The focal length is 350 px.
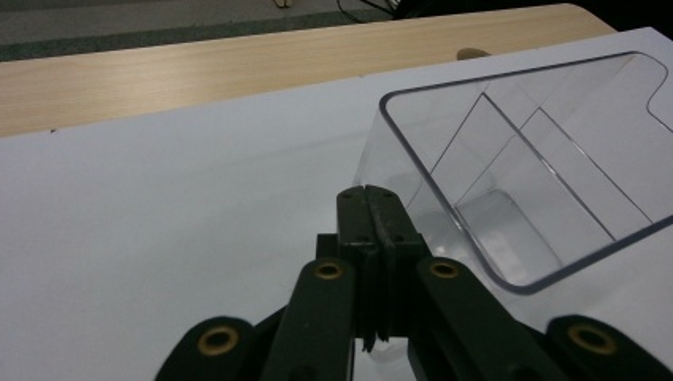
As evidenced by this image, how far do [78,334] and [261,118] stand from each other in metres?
0.147

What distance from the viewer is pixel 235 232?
176mm

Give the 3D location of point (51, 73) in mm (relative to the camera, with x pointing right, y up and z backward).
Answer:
(-203, 84, -244)

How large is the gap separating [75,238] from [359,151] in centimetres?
15.8

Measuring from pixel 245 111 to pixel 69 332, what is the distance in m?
0.148

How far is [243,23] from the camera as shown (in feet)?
4.759

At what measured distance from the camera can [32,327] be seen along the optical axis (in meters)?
0.138

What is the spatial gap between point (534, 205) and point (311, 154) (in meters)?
0.146

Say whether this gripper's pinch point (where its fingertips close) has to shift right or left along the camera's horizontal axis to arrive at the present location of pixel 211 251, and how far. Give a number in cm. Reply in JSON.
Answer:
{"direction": "left", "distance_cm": 7.0}

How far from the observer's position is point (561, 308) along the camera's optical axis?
183 mm

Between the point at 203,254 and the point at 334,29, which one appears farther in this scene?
the point at 334,29

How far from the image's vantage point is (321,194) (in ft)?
0.653

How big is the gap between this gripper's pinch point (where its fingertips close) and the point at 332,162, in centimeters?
10.4

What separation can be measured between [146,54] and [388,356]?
27.9 cm

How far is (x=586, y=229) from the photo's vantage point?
0.217 m

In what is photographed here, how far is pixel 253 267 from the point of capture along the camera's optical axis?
0.550 feet

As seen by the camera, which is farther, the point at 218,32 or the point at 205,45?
the point at 218,32

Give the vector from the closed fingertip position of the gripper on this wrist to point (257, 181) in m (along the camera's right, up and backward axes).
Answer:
(-0.054, 0.013, -0.083)

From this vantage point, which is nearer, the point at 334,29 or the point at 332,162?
the point at 332,162

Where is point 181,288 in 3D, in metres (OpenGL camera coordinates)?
(-0.070, -0.044, -0.156)

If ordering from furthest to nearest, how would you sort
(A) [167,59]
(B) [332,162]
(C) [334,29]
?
1. (C) [334,29]
2. (A) [167,59]
3. (B) [332,162]

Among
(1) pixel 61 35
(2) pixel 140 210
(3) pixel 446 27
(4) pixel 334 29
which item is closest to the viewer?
(2) pixel 140 210

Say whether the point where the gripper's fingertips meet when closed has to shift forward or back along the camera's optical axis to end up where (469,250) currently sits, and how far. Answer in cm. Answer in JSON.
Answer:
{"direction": "back", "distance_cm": 2.6}

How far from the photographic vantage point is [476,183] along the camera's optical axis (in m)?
0.215

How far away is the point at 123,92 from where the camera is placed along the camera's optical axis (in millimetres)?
245

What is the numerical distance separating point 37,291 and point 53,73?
17.7 cm

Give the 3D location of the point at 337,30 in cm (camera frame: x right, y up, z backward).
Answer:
(0.1, 15.8, -33.9)
